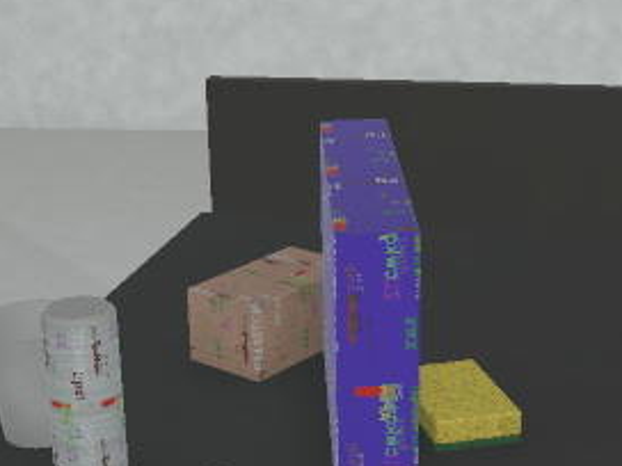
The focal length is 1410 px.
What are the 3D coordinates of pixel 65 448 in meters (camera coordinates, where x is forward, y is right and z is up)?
(0.976, -0.173, -0.152)

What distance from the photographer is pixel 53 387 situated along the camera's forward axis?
96.5 centimetres

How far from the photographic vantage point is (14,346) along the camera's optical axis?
1016mm

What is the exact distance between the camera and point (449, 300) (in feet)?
4.379

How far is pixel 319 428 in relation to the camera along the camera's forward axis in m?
1.082

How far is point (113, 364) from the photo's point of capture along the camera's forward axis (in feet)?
3.176

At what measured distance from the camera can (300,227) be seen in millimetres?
1554

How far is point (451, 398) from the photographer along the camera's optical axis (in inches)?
42.12

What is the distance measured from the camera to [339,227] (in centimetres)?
88.6

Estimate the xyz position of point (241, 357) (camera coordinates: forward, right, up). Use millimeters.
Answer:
(1171, -58, -104)

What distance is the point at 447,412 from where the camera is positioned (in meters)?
1.047

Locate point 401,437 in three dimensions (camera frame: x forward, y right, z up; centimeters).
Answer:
(91.7, 5.8, -13.3)
